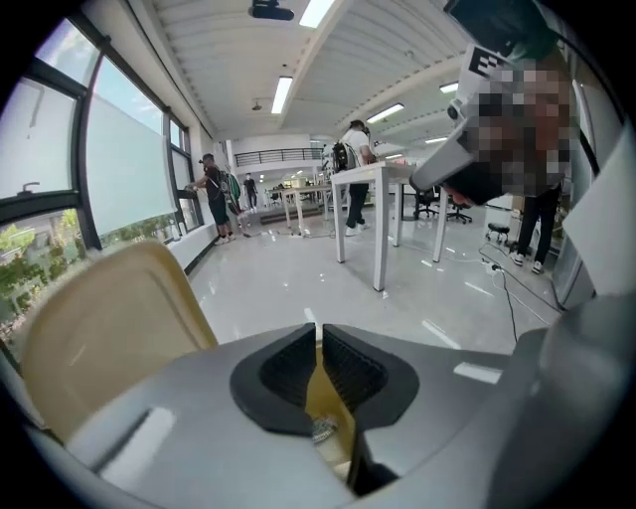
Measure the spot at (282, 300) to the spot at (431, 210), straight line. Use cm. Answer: Estimated: 393.8cm.
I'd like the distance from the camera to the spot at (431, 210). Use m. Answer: 3.076m from the camera.
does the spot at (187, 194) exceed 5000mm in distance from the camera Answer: no
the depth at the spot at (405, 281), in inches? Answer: The camera is 38.9in from the spot at (405, 281).
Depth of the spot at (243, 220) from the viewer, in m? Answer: Its depth is about 2.985m.
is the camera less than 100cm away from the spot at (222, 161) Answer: no
